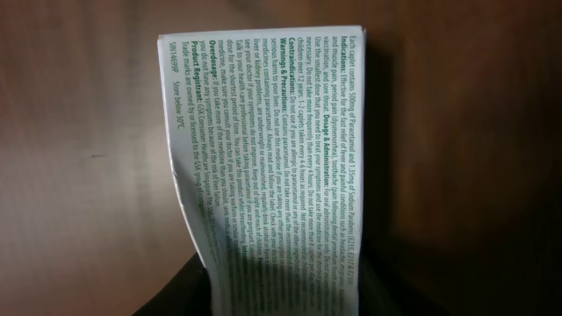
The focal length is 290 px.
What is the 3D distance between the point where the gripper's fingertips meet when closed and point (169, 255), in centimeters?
4.8

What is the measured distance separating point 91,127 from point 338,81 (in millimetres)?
101

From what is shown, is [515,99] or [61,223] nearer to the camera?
[515,99]

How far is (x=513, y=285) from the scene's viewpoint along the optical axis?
90mm

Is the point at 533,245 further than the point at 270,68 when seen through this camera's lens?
Yes

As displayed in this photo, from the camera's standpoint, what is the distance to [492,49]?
0.273ft

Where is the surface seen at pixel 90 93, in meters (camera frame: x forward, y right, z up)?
(0.112, -0.075, 0.025)

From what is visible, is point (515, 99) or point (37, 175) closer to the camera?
point (515, 99)

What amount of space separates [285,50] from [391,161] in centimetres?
5.1

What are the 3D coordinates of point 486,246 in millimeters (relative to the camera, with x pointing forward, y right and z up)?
(90, 67, -29)

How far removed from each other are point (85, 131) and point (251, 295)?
0.303 ft

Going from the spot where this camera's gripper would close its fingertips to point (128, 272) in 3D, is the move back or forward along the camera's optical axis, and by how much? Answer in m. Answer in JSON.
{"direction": "forward", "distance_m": 0.024}

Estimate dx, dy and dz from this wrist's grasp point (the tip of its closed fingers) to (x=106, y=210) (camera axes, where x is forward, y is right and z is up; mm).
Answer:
(22, -71, 13)

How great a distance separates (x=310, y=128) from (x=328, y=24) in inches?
1.63

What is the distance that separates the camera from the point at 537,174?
8.5cm

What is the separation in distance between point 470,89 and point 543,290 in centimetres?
6.7

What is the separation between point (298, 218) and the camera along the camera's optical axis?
0.254 feet

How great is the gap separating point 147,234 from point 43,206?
0.052 m

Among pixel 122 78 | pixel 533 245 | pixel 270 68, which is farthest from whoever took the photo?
pixel 122 78

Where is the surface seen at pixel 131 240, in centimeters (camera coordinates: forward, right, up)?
(11.7, -6.1, -3.4)

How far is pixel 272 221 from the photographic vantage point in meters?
0.077

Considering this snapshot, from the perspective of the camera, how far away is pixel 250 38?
6.6 cm

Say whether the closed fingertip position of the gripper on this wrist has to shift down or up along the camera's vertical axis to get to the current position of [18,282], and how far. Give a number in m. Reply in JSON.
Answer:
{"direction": "down", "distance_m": 0.024}

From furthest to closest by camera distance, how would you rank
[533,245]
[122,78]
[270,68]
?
1. [122,78]
2. [533,245]
3. [270,68]

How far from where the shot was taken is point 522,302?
3.55 inches

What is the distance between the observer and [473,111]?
0.282ft

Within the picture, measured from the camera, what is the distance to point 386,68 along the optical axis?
0.090m
